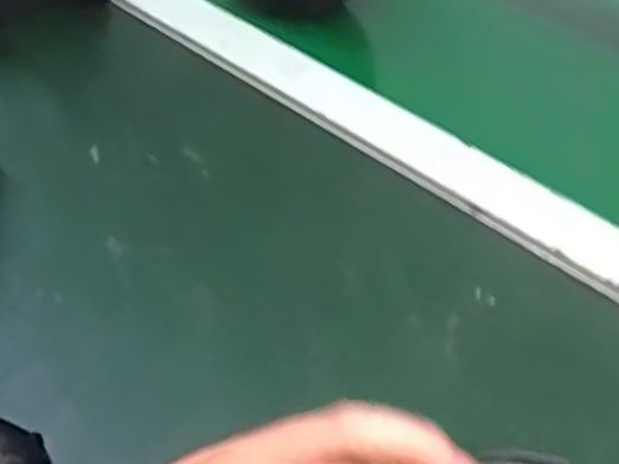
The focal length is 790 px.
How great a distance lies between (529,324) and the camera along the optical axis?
1.197 ft

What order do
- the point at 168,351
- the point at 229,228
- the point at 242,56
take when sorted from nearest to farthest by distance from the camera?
1. the point at 168,351
2. the point at 229,228
3. the point at 242,56

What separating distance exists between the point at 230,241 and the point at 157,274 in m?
0.040

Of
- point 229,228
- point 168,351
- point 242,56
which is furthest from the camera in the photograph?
point 242,56

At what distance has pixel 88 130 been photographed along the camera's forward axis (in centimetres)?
41.0

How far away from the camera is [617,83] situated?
834 millimetres

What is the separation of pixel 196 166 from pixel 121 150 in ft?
0.131

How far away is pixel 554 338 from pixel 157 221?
7.57 inches

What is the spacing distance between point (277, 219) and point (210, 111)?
0.074 m

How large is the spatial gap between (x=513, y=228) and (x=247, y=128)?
14.8cm

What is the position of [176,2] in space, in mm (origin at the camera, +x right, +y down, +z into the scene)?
(-87, -149, 505)

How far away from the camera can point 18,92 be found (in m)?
0.439

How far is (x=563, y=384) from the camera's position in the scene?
342 mm

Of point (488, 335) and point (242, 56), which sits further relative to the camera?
point (242, 56)

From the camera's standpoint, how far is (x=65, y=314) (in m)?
0.339

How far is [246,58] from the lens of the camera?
1.578ft

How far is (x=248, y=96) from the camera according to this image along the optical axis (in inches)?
16.79

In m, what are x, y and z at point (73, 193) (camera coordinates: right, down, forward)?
(-0.116, -0.019, 0.381)

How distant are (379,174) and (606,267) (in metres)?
0.121

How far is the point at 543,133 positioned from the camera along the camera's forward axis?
0.860 metres

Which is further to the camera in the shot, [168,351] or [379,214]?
[379,214]

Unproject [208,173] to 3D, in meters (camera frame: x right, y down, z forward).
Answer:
(-0.053, -0.031, 0.408)
